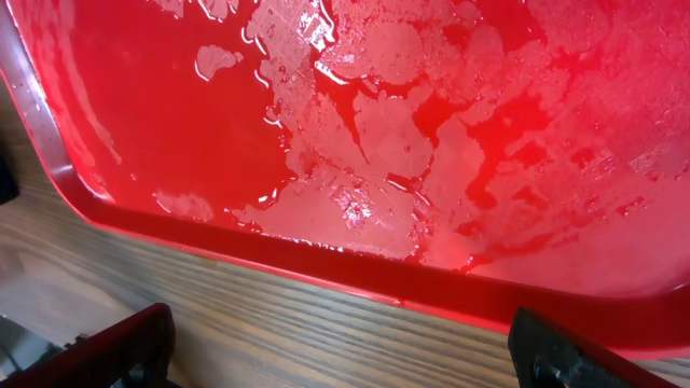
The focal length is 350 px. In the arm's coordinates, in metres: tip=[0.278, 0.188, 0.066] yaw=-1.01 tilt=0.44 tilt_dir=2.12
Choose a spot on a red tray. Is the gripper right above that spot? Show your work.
Red tray: pixel (415, 154)
Spot straight below the gripper: (414, 208)
Gap right in the image: about -0.002 m
Gap up in the image: about 0.026 m
Image right, in the arm's axes = (cos(yaw), sin(yaw)) = (cos(-1.01), sin(-1.01)) = (0.532, -0.847)
Image up, in the arm's axes = (-sin(yaw), cos(yaw)) = (0.847, 0.532)
Move = gap right * image right + gap up * image up = -0.002 * (0.532, -0.847) + 0.026 * (0.847, 0.532) = (0.021, 0.016) m
Target = tip + move = (0.278, 0.188) + (0.021, 0.016) = (0.299, 0.204) m
Distance to move = sqrt(0.021^2 + 0.016^2) = 0.026 m
Lined up (within 0.02 m)? 0.026 >= 0.02, so no
